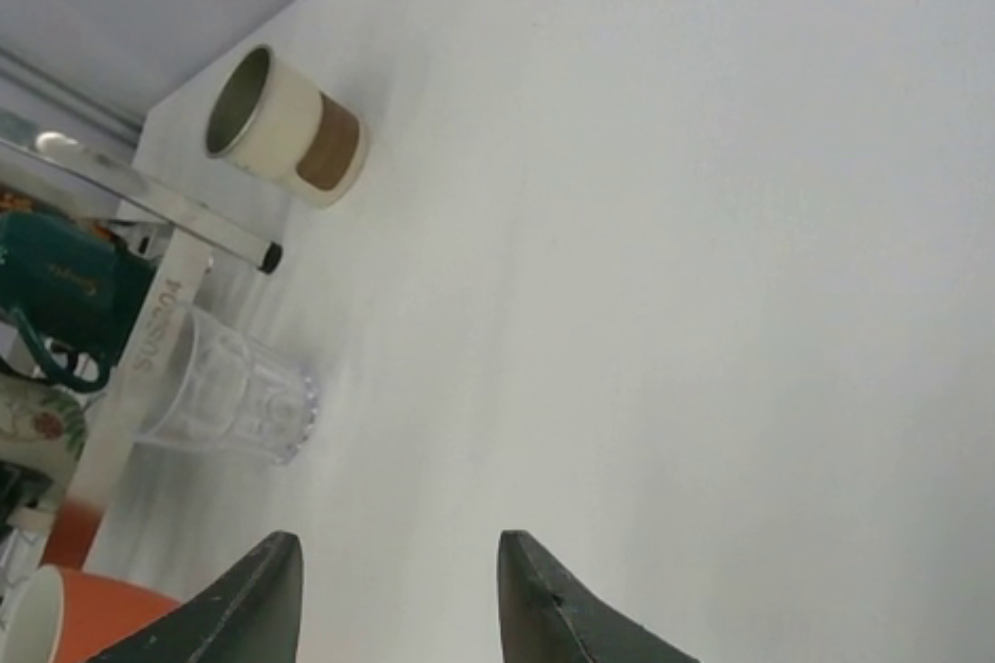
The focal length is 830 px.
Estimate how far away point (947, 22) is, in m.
0.281
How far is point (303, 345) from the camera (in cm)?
52.9
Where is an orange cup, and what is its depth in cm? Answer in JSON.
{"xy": [72, 613], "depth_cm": 42.6}
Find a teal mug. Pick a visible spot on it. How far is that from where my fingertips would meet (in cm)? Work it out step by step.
Where the fingertips would meet: pixel (397, 548), depth ≈ 14.9 cm
Teal mug: pixel (68, 286), depth ≈ 55.3 cm
Ahead = object depth - fingertip depth = 55.3 - 14.9 = 40.4 cm
Right of the fingertips ≈ -23.1 cm
Down from the fingertips ≈ -12.1 cm
Total distance = √(ahead² + right² + down²) = √(40.4² + (-23.1)² + (-12.1)²) = 48.1 cm
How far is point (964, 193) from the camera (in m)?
0.259
